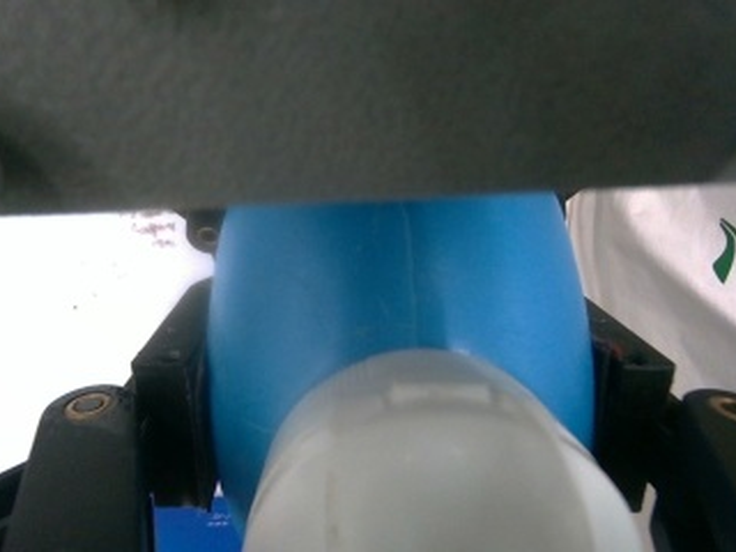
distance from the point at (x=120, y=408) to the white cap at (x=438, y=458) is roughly 45mm
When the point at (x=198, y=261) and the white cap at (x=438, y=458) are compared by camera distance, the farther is the point at (x=198, y=261).
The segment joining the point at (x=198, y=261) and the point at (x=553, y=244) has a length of 304mm.
